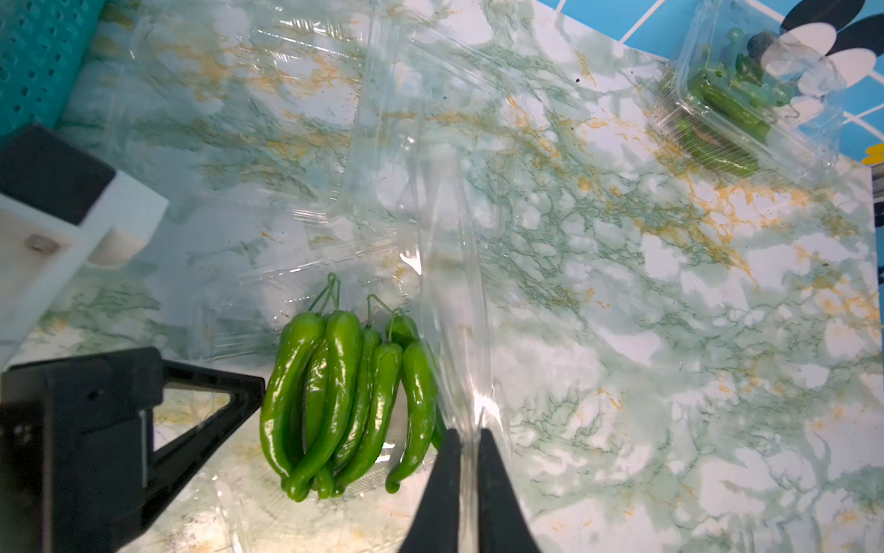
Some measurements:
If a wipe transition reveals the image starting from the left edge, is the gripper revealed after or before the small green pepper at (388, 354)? after
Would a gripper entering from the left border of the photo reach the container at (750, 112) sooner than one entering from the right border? no
